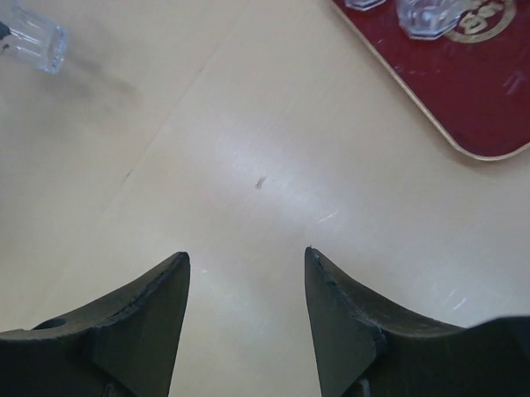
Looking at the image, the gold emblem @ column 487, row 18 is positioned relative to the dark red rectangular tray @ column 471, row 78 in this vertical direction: up.
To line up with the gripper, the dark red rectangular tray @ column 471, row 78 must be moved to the left in this image.
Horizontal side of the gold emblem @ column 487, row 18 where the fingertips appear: left
